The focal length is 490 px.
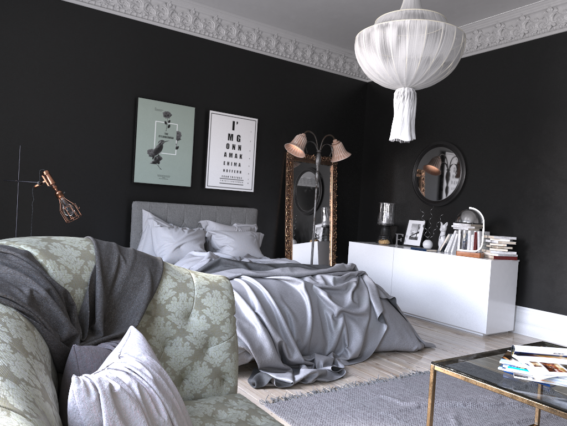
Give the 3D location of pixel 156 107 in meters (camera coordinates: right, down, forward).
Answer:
(-1.61, -1.46, 6.22)

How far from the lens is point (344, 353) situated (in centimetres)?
437

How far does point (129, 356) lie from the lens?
57.0 inches

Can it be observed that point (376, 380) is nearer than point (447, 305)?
Yes

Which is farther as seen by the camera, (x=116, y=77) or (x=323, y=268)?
(x=116, y=77)

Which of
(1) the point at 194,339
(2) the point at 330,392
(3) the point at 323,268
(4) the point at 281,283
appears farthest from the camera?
(3) the point at 323,268

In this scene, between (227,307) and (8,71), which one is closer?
(227,307)

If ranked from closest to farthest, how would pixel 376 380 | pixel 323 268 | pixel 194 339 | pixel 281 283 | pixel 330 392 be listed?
pixel 194 339 < pixel 330 392 < pixel 376 380 < pixel 281 283 < pixel 323 268

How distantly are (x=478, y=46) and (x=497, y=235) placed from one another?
2.49 metres

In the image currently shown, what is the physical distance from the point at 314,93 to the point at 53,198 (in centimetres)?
409

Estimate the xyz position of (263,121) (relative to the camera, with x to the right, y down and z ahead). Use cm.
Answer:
(-29, -147, 716)

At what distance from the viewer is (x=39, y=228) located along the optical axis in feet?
18.3

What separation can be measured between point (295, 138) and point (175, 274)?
4610 mm

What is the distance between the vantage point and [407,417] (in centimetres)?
319

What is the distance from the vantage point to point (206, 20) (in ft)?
21.4

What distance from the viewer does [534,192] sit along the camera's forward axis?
5.82 m

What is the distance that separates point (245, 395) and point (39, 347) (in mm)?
2212

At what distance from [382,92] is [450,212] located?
2.38 m

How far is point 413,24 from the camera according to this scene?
320cm

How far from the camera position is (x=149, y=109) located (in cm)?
616

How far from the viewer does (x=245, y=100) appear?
6.98m

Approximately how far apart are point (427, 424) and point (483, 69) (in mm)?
5284

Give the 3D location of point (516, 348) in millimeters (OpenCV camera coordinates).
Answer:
(1147, 616, 2418)
